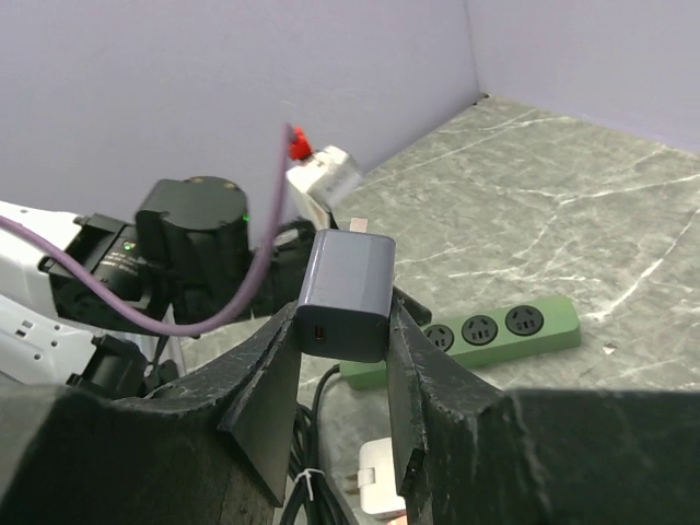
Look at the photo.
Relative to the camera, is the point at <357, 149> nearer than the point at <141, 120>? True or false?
false

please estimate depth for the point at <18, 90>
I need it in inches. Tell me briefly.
Approximately 21.7in.

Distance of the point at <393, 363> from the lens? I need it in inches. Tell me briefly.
4.6in.

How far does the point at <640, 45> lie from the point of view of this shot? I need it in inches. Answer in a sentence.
I'd estimate 20.7in.

